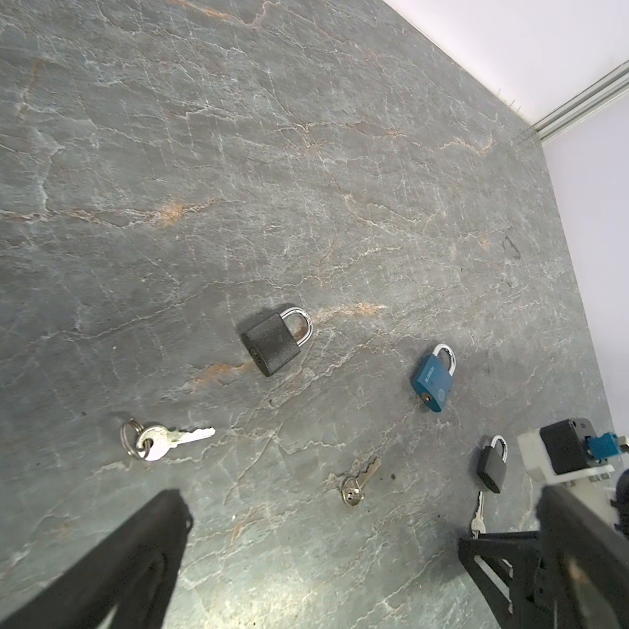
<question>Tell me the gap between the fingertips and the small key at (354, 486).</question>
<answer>approximately 0.180 meters</answer>
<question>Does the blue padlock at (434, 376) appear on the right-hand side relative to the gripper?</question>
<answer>yes</answer>
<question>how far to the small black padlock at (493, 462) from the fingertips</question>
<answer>approximately 0.308 meters</answer>
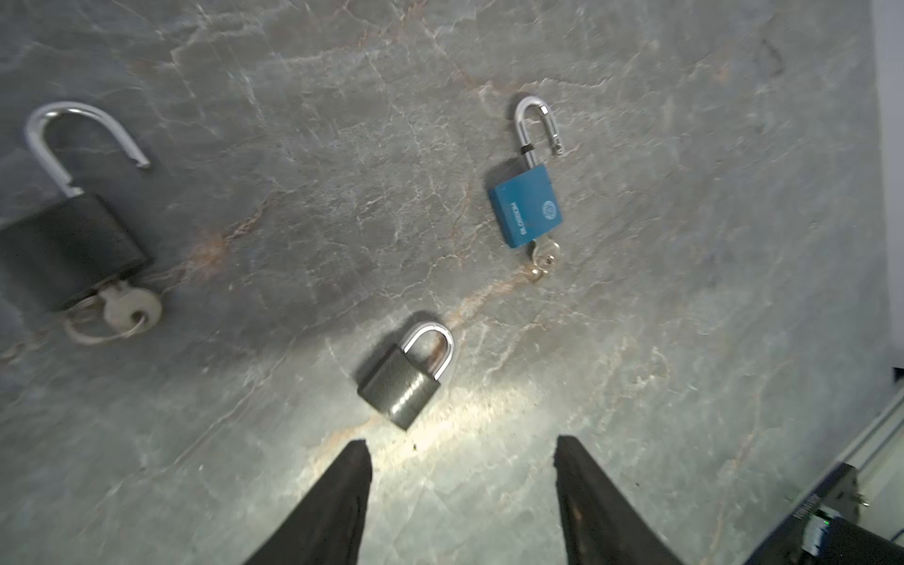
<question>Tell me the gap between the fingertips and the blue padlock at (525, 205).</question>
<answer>approximately 0.129 meters</answer>
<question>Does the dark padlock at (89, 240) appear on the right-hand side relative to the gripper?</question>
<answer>no</answer>
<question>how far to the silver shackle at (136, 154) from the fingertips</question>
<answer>approximately 0.160 meters</answer>
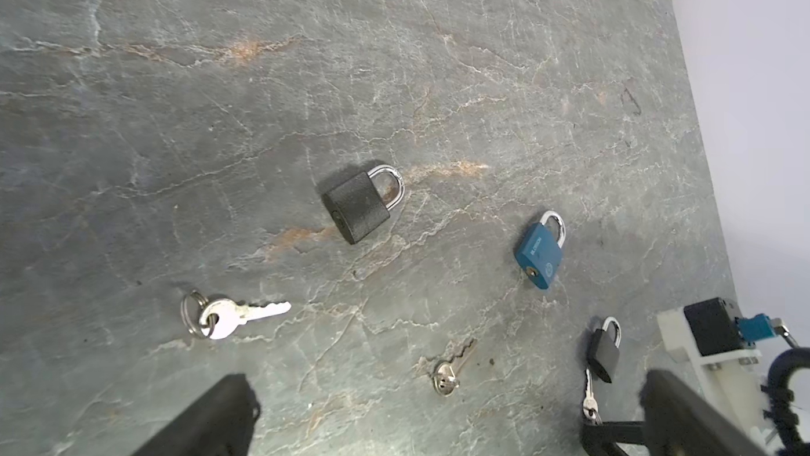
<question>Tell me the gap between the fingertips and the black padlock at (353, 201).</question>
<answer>approximately 0.144 meters</answer>
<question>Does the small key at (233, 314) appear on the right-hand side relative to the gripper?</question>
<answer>no</answer>
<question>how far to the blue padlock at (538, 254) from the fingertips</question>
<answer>approximately 0.229 meters</answer>
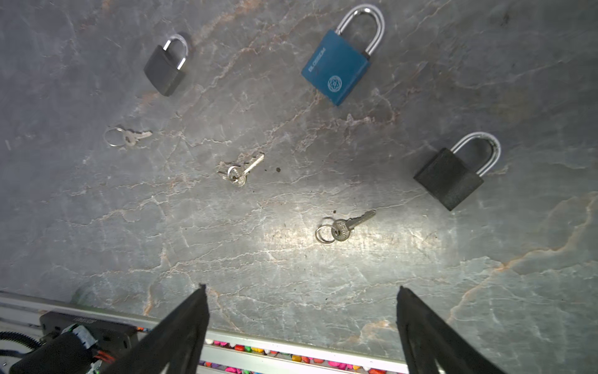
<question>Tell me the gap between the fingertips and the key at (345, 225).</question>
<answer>approximately 0.094 meters</answer>
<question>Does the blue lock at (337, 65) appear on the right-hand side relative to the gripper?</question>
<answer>yes</answer>
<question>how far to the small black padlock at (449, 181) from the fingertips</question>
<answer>approximately 0.123 meters</answer>
